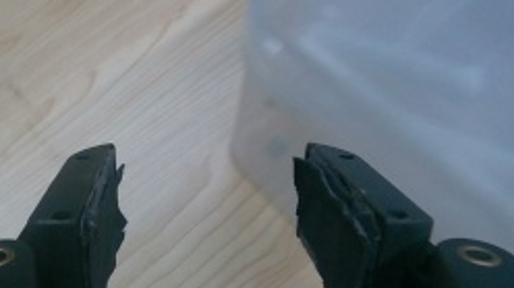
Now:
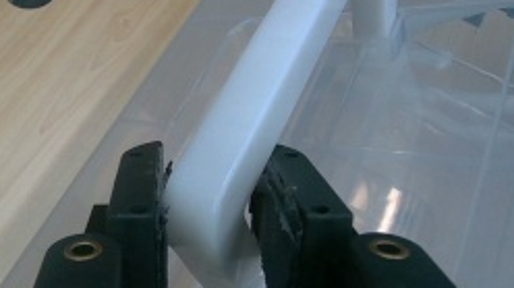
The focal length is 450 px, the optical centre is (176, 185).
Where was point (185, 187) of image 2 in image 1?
moved
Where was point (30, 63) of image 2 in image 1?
out of view
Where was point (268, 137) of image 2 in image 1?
moved
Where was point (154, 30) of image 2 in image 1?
out of view
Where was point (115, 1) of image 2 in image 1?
out of view
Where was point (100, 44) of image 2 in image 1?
out of view
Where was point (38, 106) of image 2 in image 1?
out of view
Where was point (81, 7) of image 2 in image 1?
out of view
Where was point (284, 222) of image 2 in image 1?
on the gripper
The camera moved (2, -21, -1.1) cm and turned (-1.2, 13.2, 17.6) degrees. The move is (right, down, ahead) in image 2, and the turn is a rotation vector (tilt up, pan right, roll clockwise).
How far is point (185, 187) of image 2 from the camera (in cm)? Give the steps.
Same point in image 1: it moved, so can't triangulate
Depth ≈ 9.7 cm
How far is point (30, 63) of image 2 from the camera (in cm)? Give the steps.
Same point in image 1: out of view, so can't triangulate
Depth ≈ 39.6 cm
